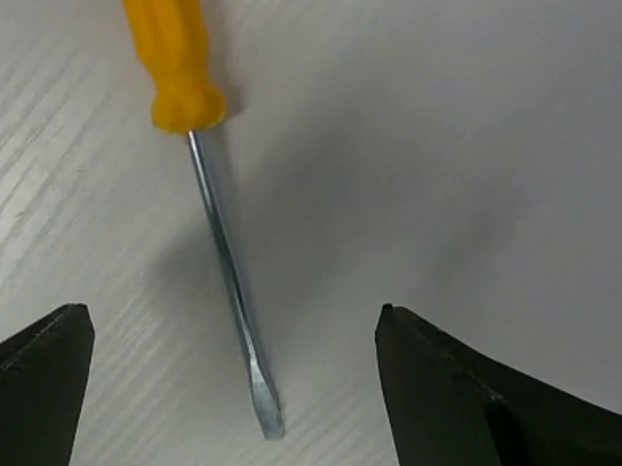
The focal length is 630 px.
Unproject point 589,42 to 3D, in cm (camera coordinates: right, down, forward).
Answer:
(6.5, -4.5, 15.7)

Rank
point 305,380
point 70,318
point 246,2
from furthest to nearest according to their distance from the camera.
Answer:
point 305,380 > point 246,2 > point 70,318

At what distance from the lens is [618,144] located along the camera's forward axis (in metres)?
0.163

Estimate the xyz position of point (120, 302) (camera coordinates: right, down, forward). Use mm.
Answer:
(-52, 19, 167)

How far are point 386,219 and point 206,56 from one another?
0.061 m

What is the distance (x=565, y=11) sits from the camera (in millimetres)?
155

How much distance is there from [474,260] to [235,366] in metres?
0.069

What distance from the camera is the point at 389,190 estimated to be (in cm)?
16.3

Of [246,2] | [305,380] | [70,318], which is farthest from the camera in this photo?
[305,380]

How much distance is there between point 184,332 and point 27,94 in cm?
7.5

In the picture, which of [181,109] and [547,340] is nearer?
[181,109]

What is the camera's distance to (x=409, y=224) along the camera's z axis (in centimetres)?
16.6

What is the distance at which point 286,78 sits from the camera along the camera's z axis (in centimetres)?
15.5

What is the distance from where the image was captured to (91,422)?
175 millimetres

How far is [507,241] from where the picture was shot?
16.8cm

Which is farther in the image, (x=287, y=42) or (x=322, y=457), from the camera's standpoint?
(x=322, y=457)

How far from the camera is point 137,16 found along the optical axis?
0.137 meters

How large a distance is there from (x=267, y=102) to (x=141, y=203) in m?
0.042

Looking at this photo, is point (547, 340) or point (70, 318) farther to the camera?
point (547, 340)

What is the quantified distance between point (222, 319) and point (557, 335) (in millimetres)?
89

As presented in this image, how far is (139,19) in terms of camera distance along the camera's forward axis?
0.449 feet

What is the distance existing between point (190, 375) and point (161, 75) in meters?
0.082

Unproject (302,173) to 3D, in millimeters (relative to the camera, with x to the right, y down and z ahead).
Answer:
(-3, -15, 161)
